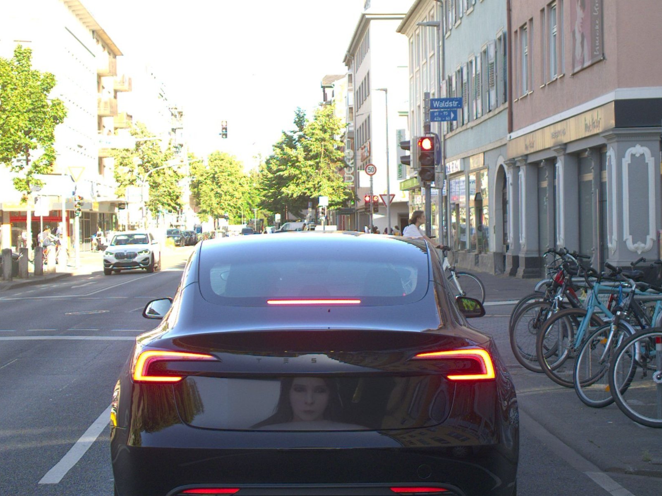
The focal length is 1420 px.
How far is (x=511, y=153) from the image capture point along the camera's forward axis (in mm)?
42189

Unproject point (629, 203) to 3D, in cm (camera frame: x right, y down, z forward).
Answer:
(576, -85, 2747)

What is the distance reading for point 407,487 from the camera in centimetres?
573

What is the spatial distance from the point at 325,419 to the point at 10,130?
130 feet

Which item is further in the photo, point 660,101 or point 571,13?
point 571,13

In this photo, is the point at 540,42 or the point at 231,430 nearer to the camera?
the point at 231,430

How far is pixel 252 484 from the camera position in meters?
5.77

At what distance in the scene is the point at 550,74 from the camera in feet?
117

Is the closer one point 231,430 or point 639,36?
point 231,430

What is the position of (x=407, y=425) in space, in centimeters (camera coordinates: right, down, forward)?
(31, 71, 575)

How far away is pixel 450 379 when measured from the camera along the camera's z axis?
5800mm

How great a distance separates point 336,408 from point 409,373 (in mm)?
336

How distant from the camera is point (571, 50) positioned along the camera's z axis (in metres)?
33.0

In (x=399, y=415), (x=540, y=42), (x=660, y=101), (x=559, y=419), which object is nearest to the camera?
(x=399, y=415)

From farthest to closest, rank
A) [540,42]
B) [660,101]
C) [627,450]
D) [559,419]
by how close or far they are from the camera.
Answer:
[540,42] > [660,101] > [559,419] > [627,450]

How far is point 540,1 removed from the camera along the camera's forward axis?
1456 inches

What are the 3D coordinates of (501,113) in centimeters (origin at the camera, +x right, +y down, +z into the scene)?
(525, -413, 4371)

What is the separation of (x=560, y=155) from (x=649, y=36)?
24.6 ft

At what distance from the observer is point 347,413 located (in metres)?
5.80

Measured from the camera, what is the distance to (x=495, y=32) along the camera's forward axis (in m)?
44.9

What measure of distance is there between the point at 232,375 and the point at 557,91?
29838mm

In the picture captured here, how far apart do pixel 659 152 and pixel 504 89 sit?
51.6 ft

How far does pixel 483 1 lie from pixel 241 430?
43.4 m
